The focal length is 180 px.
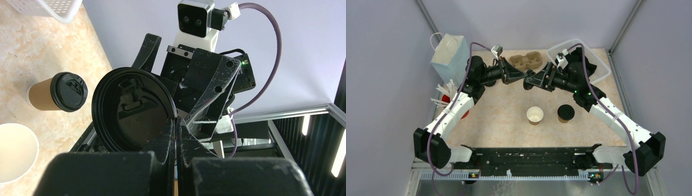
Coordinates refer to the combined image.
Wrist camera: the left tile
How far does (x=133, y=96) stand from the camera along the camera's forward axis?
0.169 meters

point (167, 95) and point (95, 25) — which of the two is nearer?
point (167, 95)

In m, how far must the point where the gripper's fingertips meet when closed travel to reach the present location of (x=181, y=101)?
0.097

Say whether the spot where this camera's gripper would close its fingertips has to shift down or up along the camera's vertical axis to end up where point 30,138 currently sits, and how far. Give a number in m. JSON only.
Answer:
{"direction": "down", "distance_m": 0.049}

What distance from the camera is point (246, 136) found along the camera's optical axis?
3.438 feet

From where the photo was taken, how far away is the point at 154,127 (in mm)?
165

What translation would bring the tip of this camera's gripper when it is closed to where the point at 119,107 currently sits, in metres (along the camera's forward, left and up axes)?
(0.029, 0.057, 0.010)

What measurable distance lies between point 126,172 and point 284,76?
0.899 m

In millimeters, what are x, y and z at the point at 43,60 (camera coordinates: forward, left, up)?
(440, 335, 94)

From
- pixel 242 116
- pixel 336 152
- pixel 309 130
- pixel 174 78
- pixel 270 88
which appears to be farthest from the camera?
pixel 309 130

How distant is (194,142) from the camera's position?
0.089 m

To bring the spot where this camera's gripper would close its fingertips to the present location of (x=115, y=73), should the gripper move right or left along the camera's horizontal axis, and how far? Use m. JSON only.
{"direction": "left", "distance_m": 0.054}

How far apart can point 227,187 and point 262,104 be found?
0.938 m

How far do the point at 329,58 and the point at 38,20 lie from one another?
101.8cm

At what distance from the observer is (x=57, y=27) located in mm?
498

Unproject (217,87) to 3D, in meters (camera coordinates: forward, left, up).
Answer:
(0.193, -0.046, 0.011)

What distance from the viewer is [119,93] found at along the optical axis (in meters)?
0.174

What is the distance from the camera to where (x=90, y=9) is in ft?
2.288

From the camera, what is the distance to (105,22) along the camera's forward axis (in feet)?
2.366

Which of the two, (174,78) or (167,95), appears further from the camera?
(174,78)

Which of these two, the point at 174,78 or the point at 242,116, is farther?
the point at 242,116

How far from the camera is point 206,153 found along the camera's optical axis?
0.076 meters

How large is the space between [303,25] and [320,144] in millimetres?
3397

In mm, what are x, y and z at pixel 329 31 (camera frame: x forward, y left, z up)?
(659, -579, 249)

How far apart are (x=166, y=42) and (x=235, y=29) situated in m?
0.282

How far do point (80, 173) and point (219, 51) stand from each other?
76.7cm

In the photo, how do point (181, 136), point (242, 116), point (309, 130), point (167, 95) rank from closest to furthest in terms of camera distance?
1. point (181, 136)
2. point (167, 95)
3. point (242, 116)
4. point (309, 130)
